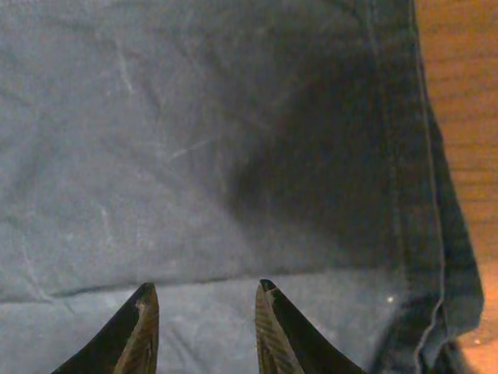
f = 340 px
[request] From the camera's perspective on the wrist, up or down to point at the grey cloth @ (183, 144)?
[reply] In the picture, up.
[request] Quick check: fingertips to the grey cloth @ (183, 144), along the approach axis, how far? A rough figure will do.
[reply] Looks like 0.07 metres.
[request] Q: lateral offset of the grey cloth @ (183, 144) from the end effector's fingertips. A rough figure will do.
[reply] About 0.01 metres to the left, I think.
